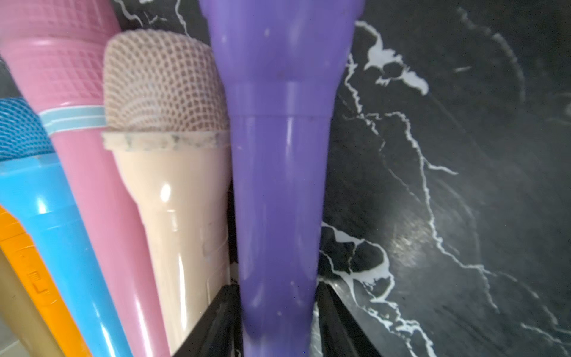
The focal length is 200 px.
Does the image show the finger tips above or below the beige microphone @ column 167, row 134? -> In the image, the finger tips are below the beige microphone @ column 167, row 134.
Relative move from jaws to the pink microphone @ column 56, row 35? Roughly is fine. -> You'd move 9 cm left, 10 cm up and 3 cm forward.
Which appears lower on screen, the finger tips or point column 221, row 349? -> In the shot, point column 221, row 349 appears lower than the finger tips.
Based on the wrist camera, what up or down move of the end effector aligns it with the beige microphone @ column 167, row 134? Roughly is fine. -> Offset is 7 cm up.
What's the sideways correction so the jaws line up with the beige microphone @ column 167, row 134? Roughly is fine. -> It comes to 4 cm left.
